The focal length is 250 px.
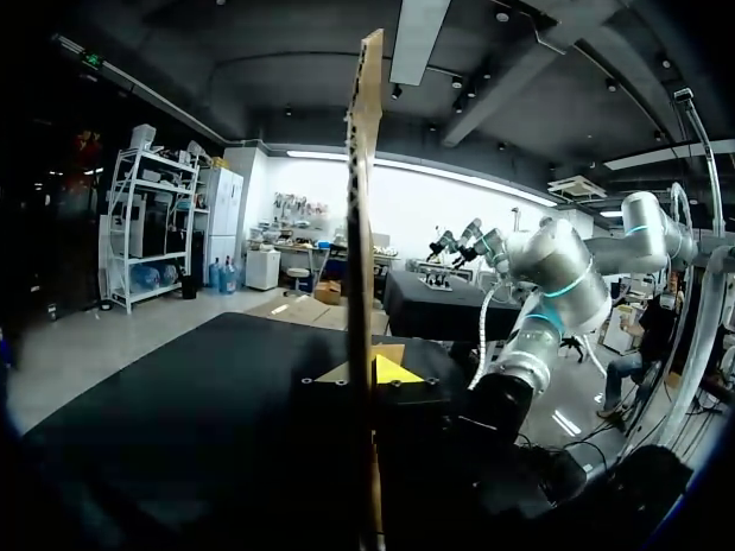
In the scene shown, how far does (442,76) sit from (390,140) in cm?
187.3

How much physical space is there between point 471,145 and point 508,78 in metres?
2.676

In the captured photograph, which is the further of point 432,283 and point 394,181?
point 394,181

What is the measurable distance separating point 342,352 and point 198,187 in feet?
13.221

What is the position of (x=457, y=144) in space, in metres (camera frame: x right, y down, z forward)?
(1.739, -2.515, 4.132)

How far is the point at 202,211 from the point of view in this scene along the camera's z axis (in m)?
3.032

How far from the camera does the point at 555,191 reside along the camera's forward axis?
3.941 meters

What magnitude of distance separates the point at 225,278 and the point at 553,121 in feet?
18.024

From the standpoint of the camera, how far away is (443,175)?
15.643 ft

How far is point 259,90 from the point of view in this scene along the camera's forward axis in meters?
3.046

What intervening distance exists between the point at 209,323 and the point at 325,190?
463.2 centimetres

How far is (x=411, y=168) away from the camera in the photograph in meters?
4.721

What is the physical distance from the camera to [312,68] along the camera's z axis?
2.502 metres

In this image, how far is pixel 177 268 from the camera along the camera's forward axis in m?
2.649

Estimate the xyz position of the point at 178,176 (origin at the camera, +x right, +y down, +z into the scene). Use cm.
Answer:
(-265.3, -135.8, 257.2)

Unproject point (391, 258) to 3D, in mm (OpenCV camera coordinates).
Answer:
(432, -314, 4547)

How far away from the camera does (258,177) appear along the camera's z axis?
439.8 centimetres

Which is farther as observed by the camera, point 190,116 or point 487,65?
point 190,116

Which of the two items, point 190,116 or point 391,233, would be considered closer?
point 190,116

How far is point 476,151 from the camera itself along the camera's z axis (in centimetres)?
415.3

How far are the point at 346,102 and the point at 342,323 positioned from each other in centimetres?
385.8

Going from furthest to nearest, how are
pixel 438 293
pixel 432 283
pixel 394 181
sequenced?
pixel 394 181, pixel 432 283, pixel 438 293

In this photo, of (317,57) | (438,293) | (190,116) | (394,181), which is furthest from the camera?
(394,181)
